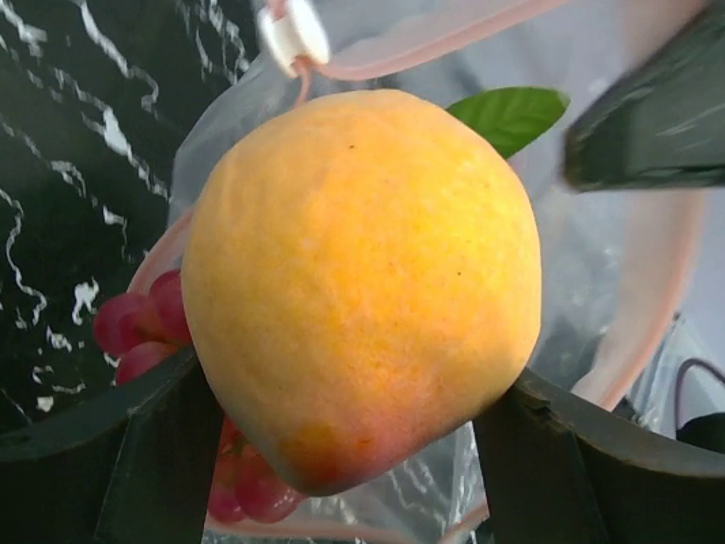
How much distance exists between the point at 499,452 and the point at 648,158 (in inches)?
2.77

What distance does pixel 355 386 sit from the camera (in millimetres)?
86

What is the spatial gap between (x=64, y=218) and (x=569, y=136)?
0.836ft

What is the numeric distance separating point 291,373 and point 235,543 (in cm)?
22.1

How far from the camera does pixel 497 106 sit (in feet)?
0.440

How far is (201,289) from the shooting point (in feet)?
0.317

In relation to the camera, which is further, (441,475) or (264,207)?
(441,475)

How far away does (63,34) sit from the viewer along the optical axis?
30.8 centimetres

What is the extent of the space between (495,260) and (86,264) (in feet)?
0.799

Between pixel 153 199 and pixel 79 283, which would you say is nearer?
pixel 79 283

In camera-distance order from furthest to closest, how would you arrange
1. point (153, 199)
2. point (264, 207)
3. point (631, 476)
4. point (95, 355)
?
point (153, 199) → point (95, 355) → point (264, 207) → point (631, 476)

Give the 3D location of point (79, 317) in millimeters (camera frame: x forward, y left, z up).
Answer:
(260, 141, -23)

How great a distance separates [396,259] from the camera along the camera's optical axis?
0.284 feet

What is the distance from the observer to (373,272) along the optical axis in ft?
0.282

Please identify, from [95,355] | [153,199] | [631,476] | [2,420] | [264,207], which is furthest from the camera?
[153,199]

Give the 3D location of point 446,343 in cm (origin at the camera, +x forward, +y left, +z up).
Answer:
(8.9, -1.4, -1.2)

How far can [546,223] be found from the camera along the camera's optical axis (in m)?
0.515

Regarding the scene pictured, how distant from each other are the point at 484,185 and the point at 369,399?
4.3cm

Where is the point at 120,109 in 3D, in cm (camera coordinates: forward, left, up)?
(31.3, 14.3, 9.6)

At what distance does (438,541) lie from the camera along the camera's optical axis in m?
0.338

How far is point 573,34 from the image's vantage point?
1.798ft

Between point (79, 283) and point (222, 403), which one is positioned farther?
point (79, 283)

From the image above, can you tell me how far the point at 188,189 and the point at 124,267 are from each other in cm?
6.5
